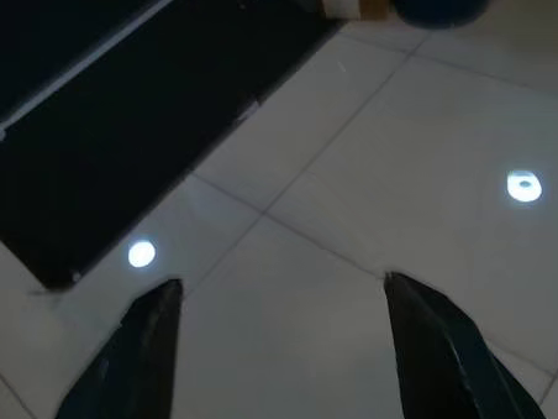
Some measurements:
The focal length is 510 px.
Relative to the camera, is pixel (419, 165) nearer than pixel (535, 281)? Return a boolean.
=> false
Please give distance of pixel (419, 165) from pixel (30, 406). Tell me briefly.
=> Estimated: 31.2 inches.
How much more depth does pixel (400, 189) have than pixel (30, 406)? Tell me briefly.
=> 5.3 inches farther.
